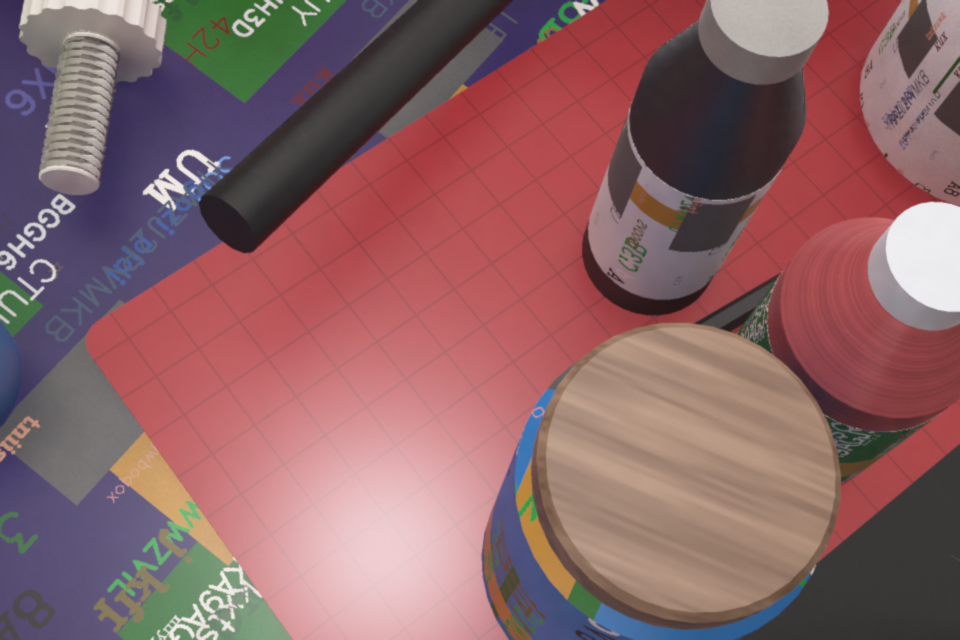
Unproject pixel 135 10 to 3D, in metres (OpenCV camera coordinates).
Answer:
(-0.116, -0.104, 0.450)

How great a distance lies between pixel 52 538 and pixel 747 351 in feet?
0.755

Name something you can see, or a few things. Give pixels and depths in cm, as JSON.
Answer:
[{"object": "jar", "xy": [662, 494], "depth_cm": 31.5}, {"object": "bottle", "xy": [700, 150], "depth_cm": 36.4}]

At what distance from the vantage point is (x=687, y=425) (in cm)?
32.1

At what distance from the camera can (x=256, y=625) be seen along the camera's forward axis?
0.419 metres

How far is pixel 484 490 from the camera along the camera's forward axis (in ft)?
1.441

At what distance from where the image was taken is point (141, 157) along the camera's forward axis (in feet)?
1.557

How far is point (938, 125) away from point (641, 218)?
122 millimetres

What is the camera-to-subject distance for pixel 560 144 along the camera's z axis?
1.602ft

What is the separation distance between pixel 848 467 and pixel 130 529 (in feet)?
0.740

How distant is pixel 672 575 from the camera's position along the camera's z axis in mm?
308

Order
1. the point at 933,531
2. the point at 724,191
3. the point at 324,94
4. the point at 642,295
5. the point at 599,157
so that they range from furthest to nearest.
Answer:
the point at 933,531, the point at 599,157, the point at 642,295, the point at 324,94, the point at 724,191

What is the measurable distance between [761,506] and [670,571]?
27mm

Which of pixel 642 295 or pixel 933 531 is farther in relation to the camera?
pixel 933 531

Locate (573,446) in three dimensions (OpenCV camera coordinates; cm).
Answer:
(2.2, 3.0, 31.7)

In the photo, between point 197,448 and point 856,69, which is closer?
point 197,448

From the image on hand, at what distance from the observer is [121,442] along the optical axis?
43.7cm

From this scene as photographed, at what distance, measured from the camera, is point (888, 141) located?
48.5cm
